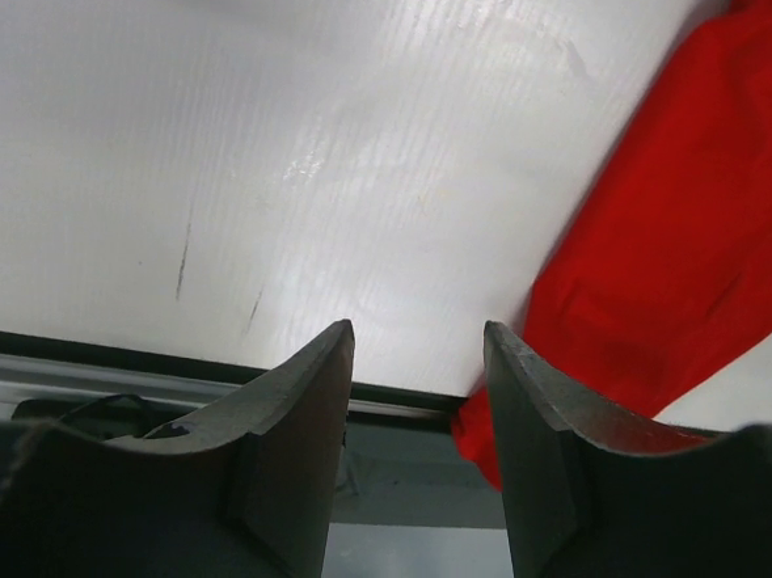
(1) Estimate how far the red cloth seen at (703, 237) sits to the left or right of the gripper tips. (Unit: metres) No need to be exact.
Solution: right 0.17 m
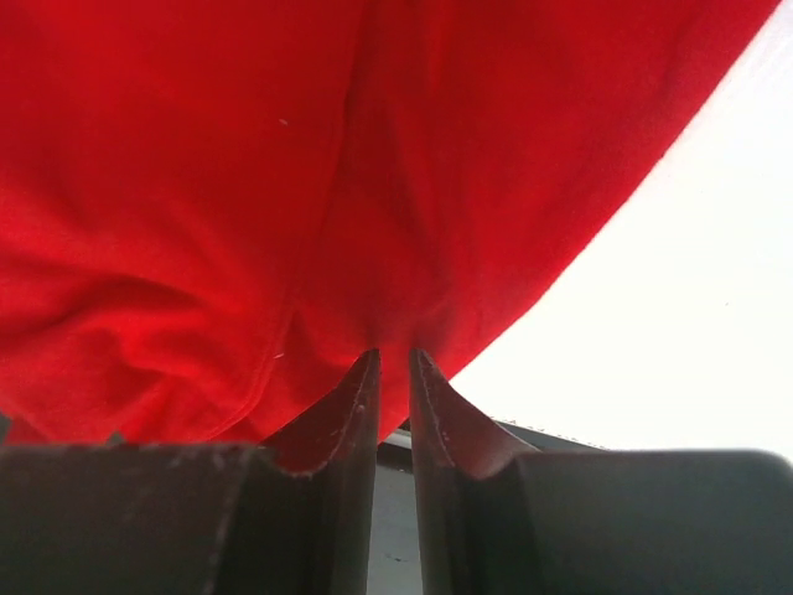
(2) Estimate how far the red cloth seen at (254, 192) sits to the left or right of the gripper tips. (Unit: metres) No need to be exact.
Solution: left 0.04 m
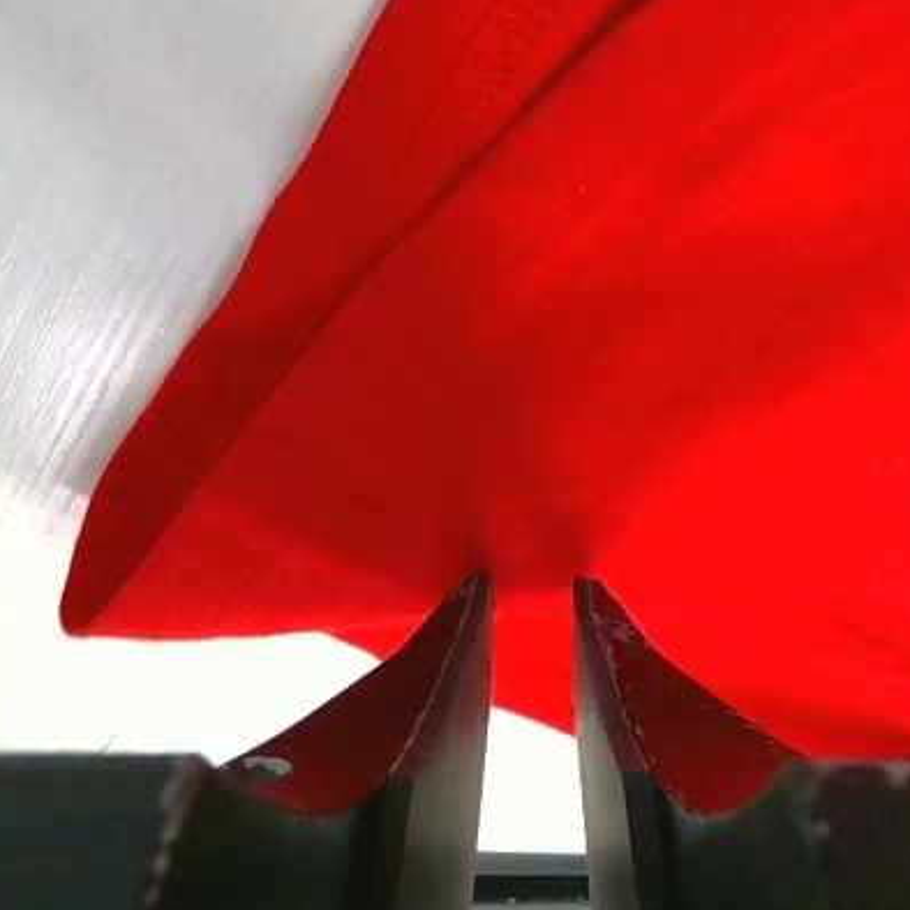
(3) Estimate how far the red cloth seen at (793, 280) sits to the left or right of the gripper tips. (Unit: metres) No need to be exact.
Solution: right 0.04 m
